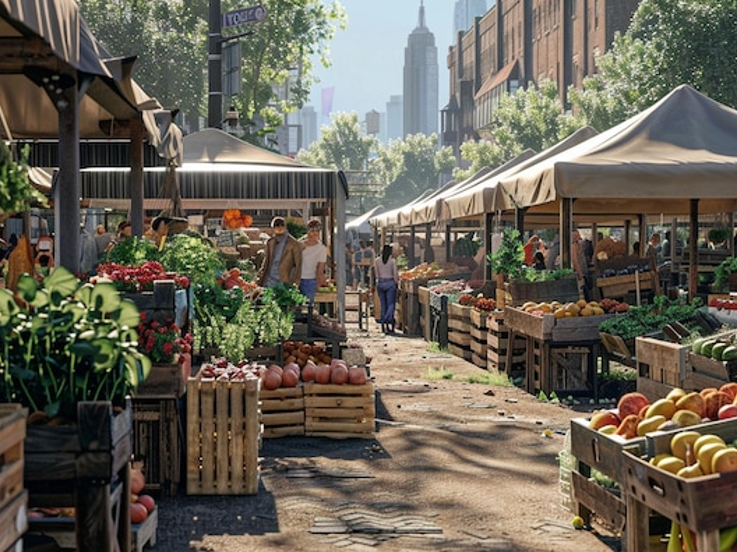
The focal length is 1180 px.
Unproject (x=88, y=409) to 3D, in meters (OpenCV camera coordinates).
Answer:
(-1.12, 0.54, 4.75)

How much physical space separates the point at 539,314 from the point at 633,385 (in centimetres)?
150

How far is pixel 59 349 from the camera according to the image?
4.89 m

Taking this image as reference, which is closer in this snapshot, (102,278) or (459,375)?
(102,278)

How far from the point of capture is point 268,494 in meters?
8.61

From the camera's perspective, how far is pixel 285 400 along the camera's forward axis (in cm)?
1086

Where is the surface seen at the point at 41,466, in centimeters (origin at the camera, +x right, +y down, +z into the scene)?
(-131, 76, 473)

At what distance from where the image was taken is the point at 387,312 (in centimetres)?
2625

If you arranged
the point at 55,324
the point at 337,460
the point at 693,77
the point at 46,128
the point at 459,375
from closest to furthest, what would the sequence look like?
the point at 55,324
the point at 337,460
the point at 46,128
the point at 459,375
the point at 693,77

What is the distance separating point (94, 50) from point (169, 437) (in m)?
2.76

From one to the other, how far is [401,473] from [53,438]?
4.96 metres

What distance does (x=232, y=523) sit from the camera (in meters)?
7.76

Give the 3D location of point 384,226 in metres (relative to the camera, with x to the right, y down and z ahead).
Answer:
(0.47, -1.44, 34.25)

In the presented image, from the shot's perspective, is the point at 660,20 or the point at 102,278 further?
the point at 660,20

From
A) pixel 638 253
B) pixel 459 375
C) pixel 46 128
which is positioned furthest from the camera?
pixel 638 253

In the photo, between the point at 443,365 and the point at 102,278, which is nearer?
the point at 102,278

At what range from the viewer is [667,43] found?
117 ft

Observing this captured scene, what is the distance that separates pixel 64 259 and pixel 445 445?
4.05m

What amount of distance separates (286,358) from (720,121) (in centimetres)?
665

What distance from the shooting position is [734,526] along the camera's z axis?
5.46 m

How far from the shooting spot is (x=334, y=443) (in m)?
10.7

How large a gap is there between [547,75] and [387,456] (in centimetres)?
6825

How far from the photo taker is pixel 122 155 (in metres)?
12.7
